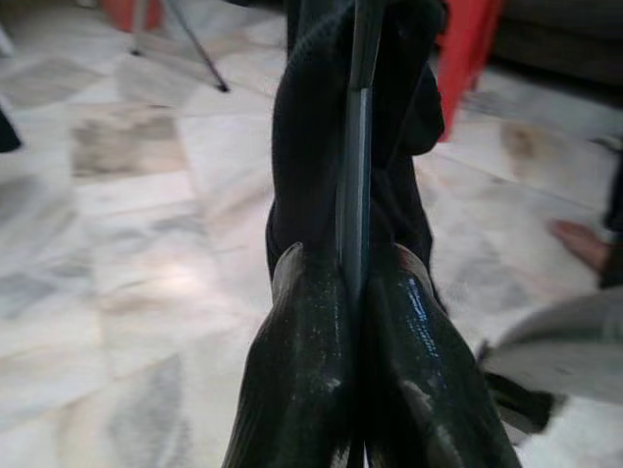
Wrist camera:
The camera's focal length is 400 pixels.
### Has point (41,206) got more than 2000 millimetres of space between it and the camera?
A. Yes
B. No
B

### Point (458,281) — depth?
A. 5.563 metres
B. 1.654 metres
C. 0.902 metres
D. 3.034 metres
C

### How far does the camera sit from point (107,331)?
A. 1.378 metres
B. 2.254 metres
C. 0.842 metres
C

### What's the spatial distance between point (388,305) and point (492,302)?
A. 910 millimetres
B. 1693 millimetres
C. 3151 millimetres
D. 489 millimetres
A

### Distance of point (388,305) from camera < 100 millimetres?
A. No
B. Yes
B

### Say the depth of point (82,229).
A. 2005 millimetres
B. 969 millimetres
B

